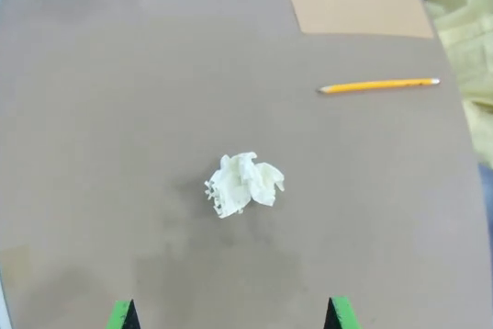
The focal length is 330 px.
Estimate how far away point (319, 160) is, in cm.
33.4
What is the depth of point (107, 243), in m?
0.31
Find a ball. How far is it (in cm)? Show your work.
Location: (243, 183)
Endpoints: (206, 191), (281, 172)
Span in pixels = sqrt((281 - 206)^2 + (191 - 172)^2) = 77 px
True span: about 7.2 cm
Depth = focal length * true span / span in pixels = 330 * 7.2 / 77 = 30.9 cm
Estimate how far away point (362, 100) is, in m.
0.34
